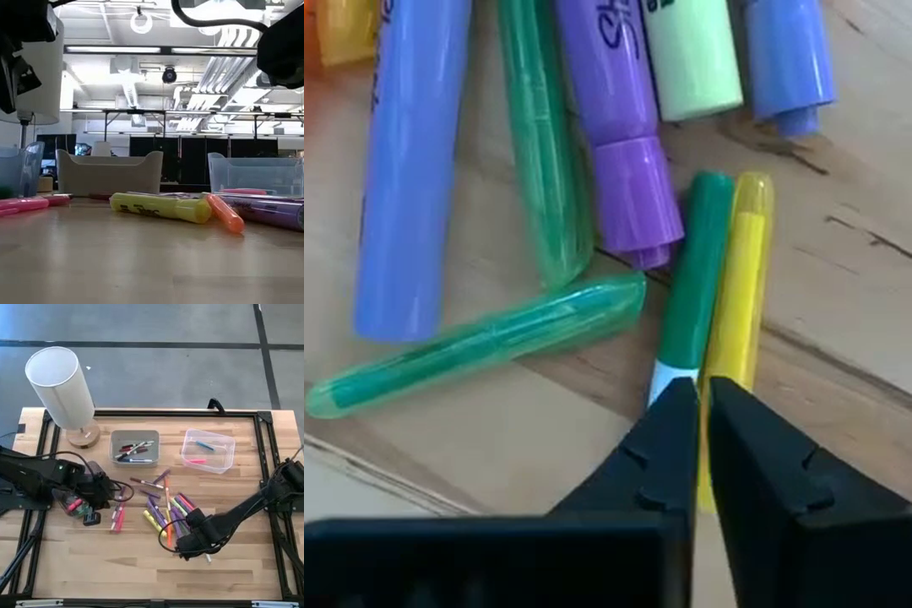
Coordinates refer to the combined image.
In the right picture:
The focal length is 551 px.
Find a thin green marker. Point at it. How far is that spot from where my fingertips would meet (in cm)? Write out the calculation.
Where the fingertips would meet: at (707, 398), depth ~ 10.9 cm
Thin green marker: at (691, 270), depth ~ 13.0 cm
Ahead = object depth - fingertip depth = 13.0 - 10.9 = 2.1 cm
Right of the fingertips ~ -0.2 cm
Down from the fingertips ~ -2.6 cm
Straight-line distance = sqrt(ahead**2 + right**2 + down**2) = sqrt(2.1**2 + (-0.2)**2 + (-2.6)**2) = 3.3 cm
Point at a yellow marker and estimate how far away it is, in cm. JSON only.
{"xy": [738, 279], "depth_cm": 13.2}
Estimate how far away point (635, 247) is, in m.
0.121
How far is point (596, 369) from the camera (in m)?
0.143
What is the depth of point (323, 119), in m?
0.123
